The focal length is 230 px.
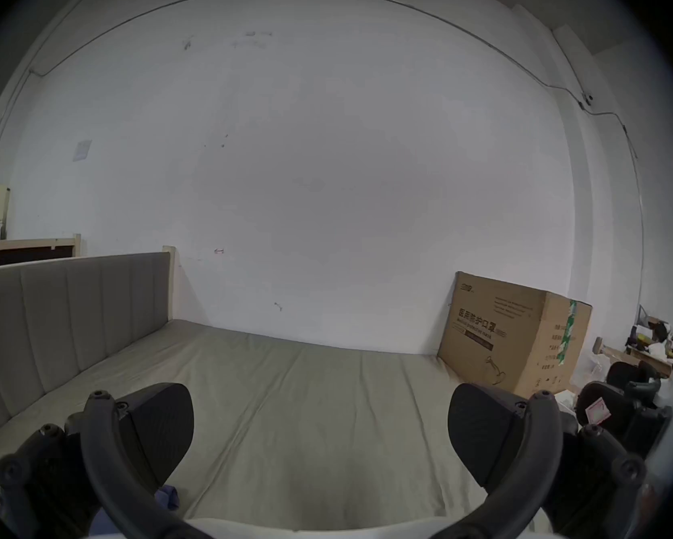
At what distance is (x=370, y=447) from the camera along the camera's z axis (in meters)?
0.464

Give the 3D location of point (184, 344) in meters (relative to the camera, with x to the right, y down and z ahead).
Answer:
(-0.631, 0.311, 0.785)

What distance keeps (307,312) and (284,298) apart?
0.438ft

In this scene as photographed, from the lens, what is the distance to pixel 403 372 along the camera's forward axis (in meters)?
0.938

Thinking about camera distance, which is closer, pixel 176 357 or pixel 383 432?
pixel 383 432

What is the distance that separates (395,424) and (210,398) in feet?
1.816

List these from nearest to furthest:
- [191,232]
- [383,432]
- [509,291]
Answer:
[383,432]
[509,291]
[191,232]

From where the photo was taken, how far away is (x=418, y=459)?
42.7cm

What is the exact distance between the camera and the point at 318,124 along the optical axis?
1.022 metres

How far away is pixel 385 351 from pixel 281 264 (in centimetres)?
70.5

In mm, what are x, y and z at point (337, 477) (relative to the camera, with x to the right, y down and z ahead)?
(11, 445, 358)

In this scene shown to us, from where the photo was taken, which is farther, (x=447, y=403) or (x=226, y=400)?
(x=447, y=403)

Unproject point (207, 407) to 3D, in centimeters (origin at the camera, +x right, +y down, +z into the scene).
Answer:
(-34.4, 37.5, 47.9)

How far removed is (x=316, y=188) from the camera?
1.055 metres

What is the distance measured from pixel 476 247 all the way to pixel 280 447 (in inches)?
52.40

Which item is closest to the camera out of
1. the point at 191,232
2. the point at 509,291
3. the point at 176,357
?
the point at 176,357

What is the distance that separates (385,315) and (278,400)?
0.715 metres

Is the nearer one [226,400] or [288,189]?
[226,400]

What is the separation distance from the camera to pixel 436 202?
1130 mm

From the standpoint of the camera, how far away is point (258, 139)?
0.995 metres

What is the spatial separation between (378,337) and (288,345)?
46.6 centimetres

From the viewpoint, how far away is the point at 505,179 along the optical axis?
1.159 metres

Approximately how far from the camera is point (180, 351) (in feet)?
2.355
